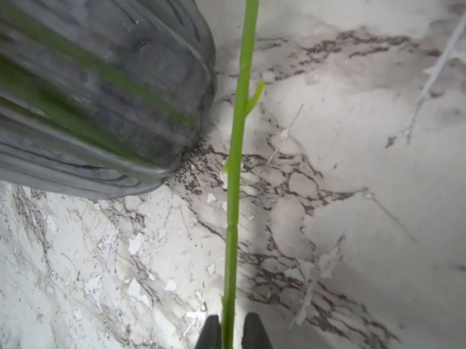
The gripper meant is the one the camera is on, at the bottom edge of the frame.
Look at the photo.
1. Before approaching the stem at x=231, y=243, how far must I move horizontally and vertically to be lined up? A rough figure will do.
right by 0 centimetres, up by 2 centimetres
